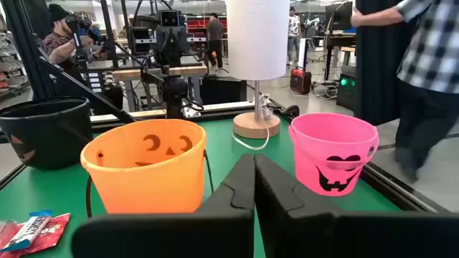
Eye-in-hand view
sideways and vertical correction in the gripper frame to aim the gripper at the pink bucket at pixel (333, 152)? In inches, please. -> right by 6.2 inches and down by 4.4 inches
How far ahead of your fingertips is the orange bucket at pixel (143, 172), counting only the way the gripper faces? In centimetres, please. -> 14.7 centimetres
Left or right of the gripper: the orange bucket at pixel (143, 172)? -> left
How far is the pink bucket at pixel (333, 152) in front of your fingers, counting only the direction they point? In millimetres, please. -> 242 millimetres
